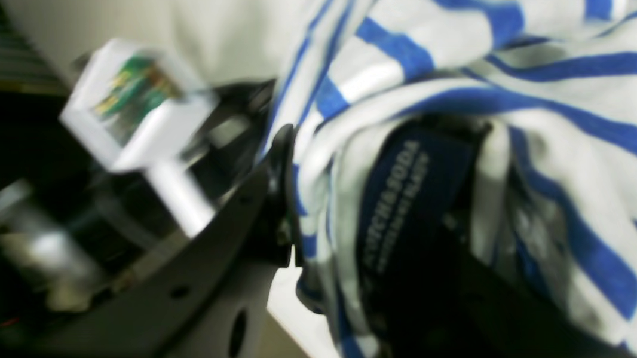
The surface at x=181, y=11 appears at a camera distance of 28.7 centimetres.
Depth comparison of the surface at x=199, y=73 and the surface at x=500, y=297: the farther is the surface at x=199, y=73.
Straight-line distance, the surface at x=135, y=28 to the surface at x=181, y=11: 7.2 centimetres.
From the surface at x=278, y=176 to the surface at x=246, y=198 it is 1.1 centimetres.
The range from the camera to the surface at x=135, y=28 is 32.5 centimetres.
